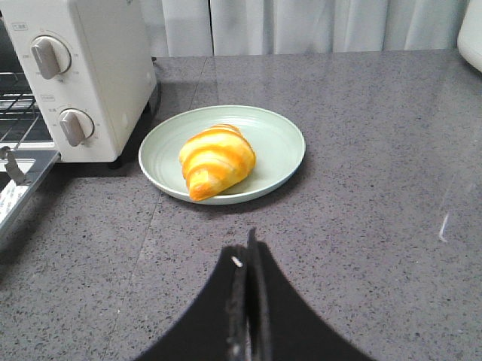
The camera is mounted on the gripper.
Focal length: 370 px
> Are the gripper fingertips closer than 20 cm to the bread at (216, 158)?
No
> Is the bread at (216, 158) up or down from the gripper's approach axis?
Down
